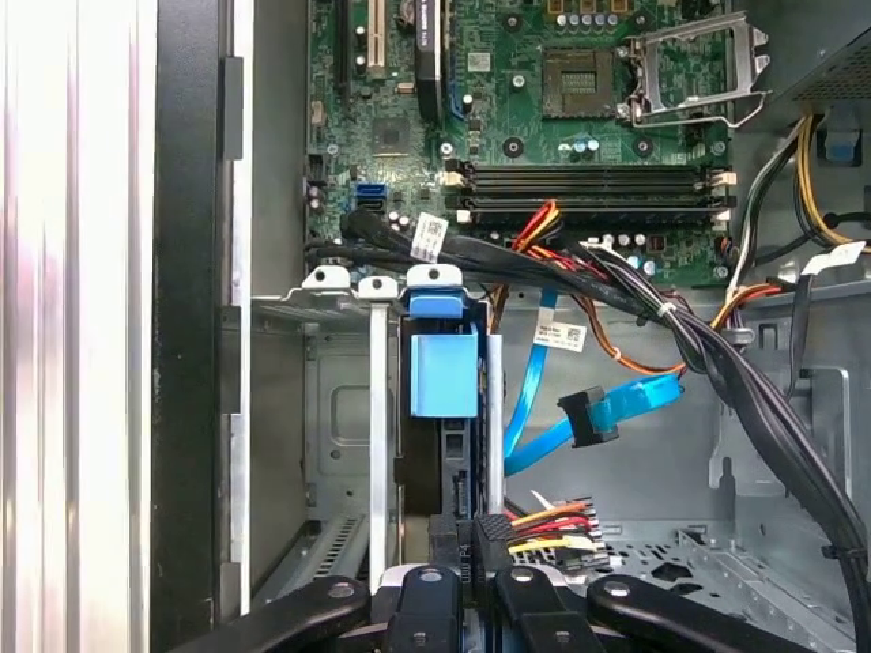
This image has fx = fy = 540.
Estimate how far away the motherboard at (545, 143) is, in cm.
31.2
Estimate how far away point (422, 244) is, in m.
0.240
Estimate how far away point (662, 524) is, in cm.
32.1
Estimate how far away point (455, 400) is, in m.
0.170
